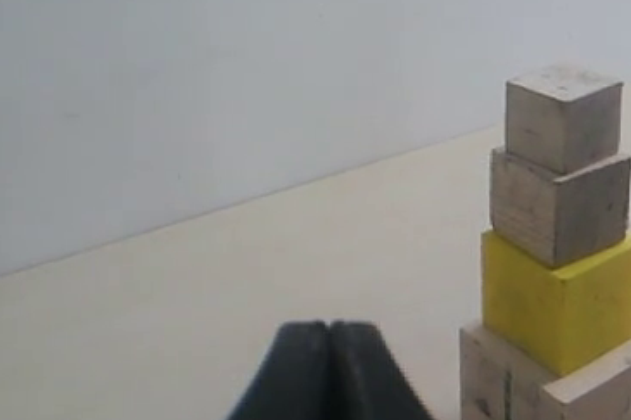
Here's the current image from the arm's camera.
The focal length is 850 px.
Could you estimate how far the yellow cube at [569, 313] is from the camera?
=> The yellow cube at [569, 313] sits about 42.7 cm away.
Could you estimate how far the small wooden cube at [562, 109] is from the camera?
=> The small wooden cube at [562, 109] sits about 39.2 cm away.
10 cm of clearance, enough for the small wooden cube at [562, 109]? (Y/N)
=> Y
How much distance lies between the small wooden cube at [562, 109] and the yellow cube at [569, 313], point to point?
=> About 10.7 cm, straight-line.
